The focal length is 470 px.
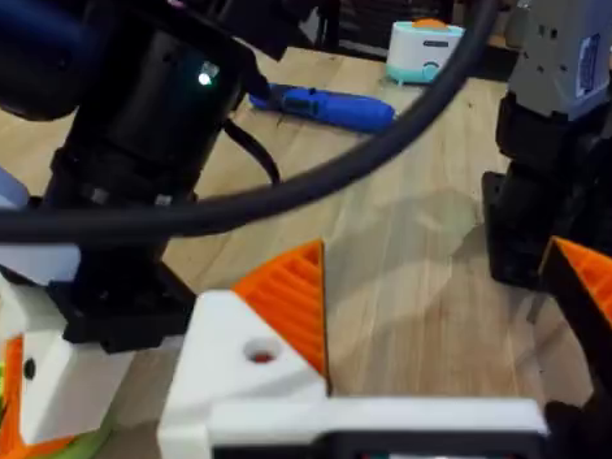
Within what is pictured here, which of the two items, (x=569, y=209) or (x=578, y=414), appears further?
(x=569, y=209)

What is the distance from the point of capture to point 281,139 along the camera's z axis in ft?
2.030

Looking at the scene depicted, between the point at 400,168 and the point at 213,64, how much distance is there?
42.0cm

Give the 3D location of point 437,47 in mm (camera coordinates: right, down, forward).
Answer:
(217, -300, 777)

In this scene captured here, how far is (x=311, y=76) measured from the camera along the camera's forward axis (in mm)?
826

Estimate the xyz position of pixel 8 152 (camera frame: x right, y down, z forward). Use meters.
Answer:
(-0.329, -0.085, 0.539)

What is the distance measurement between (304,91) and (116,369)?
0.519 m

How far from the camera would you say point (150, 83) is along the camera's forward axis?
0.186 m

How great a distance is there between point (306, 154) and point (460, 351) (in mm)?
322

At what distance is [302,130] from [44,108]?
0.486m

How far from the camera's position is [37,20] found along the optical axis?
157 mm

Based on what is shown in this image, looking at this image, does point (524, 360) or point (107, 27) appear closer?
point (107, 27)

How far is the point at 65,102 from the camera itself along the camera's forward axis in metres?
0.177

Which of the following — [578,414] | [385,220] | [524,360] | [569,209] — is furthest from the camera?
[385,220]

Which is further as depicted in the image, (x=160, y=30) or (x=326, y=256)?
(x=326, y=256)

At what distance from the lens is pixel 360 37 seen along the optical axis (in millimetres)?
1865

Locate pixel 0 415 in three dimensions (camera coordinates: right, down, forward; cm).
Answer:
(-17.2, 10.5, 27.3)

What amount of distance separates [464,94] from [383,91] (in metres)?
0.146

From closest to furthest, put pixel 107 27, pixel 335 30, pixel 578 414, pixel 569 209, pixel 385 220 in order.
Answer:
pixel 107 27, pixel 578 414, pixel 569 209, pixel 385 220, pixel 335 30

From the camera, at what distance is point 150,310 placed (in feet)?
0.661

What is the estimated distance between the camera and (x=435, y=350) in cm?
35.6

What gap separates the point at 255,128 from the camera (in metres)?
0.641

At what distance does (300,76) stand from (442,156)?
0.324 meters
